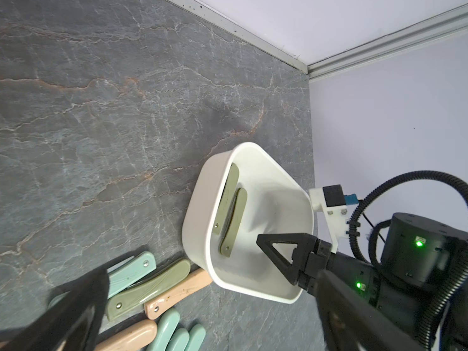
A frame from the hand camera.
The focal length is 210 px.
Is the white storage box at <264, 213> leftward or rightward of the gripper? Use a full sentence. Relative to the end effector, the white storage box at <264, 213> falls on the right.
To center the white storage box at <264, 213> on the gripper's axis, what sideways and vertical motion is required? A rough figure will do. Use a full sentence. To center the white storage box at <264, 213> on the tool axis, the gripper moves 10cm to the right and 15cm down.
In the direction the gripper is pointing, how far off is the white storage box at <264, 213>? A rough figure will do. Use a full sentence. To be level with the white storage box at <264, 213>, the gripper must still advance 23cm.
